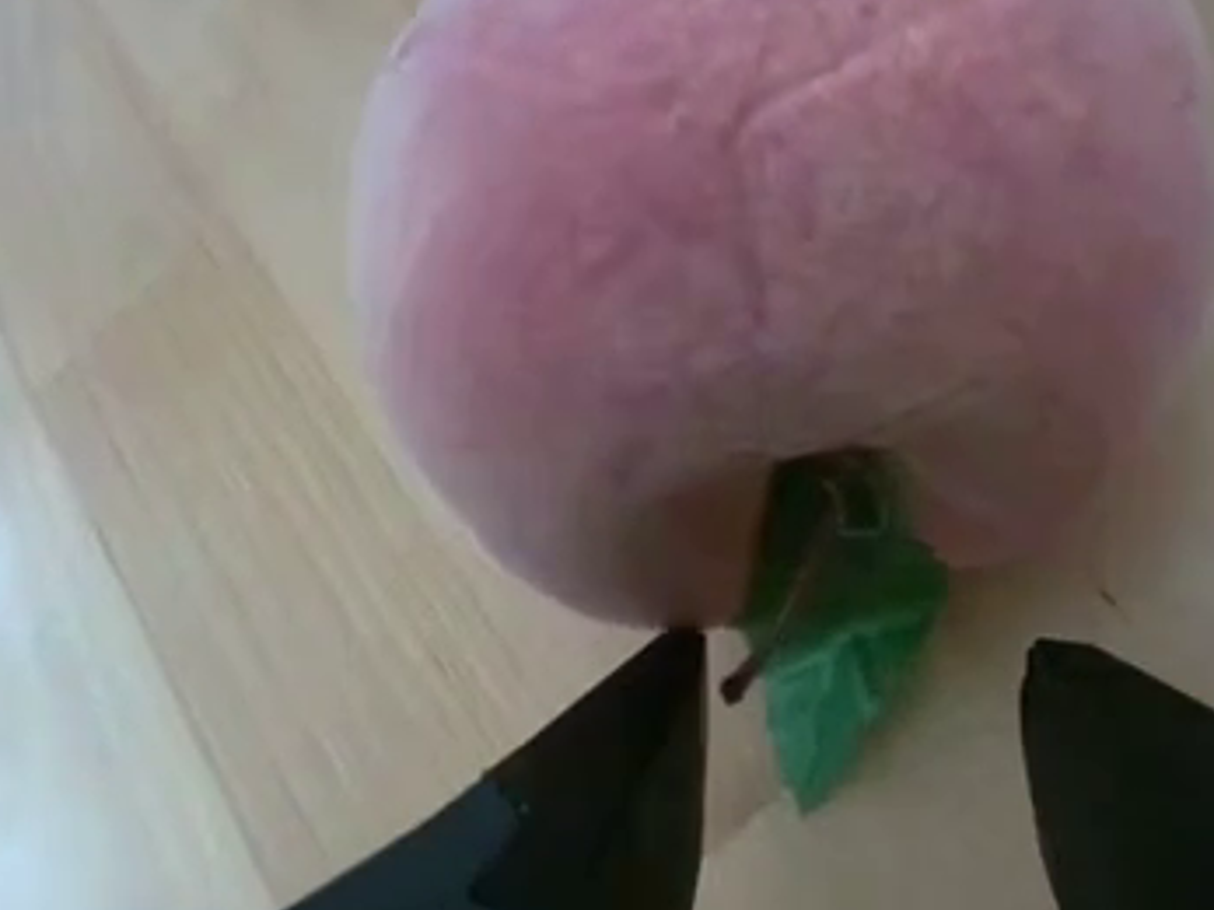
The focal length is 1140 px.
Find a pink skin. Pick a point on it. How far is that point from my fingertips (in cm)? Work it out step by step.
Where the fingertips would meet: at (891, 675), depth ≈ 10.9 cm
Pink skin: at (785, 204), depth ≈ 7.6 cm
Forward = object depth − fingertip depth = 7.6 − 10.9 = -3.3 cm
Right of the fingertips ≈ -1.0 cm
Down from the fingertips ≈ -3.7 cm
Distance = √(forward² + right² + down²) = √((-3.3)² + (-1.0)² + (-3.7)²) = 5.1 cm
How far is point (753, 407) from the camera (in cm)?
8.2
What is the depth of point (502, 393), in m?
0.082
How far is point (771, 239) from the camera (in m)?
0.077
